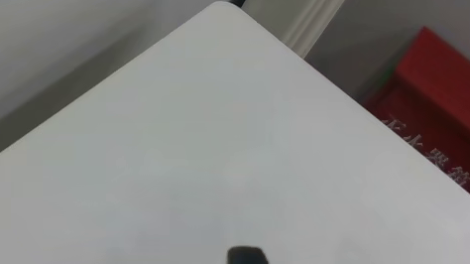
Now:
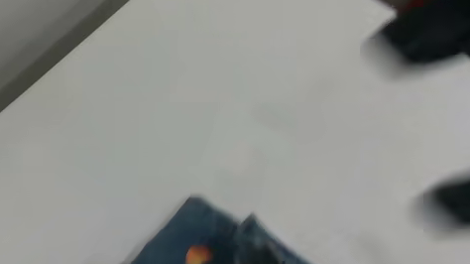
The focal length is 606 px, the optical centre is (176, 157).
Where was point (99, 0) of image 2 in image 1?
[70, 66]
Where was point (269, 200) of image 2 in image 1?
out of view
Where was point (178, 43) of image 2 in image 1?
[163, 125]
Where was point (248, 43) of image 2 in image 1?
[236, 135]
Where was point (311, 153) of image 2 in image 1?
out of view
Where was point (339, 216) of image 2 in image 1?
out of view
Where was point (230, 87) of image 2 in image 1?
[218, 183]
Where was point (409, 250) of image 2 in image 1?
out of view
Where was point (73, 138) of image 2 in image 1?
[36, 224]
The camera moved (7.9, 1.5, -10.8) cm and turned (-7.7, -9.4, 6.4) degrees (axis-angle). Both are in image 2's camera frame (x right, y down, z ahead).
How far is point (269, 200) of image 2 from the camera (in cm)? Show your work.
In image 1: out of view, so can't triangulate
Depth by eye ≈ 65.3 cm
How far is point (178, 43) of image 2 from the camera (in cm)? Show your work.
In image 1: (163, 125)
Lens distortion: small
Without the rotation = (163, 125) rotated by (7.7, 9.4, -6.4) degrees = (255, 38)
Parallax in x = 255 - 178 = 77 px
Pixels from centre = 255 - 176 = 79 px
Depth = (focal length × move right - pixels from centre × move ahead) / parallax = (606 × 7.9 - 79 × (-10.8)) / 77 = (4787.4 - (-853.2)) / 77 = 5640.6 / 77 = 73.3 cm
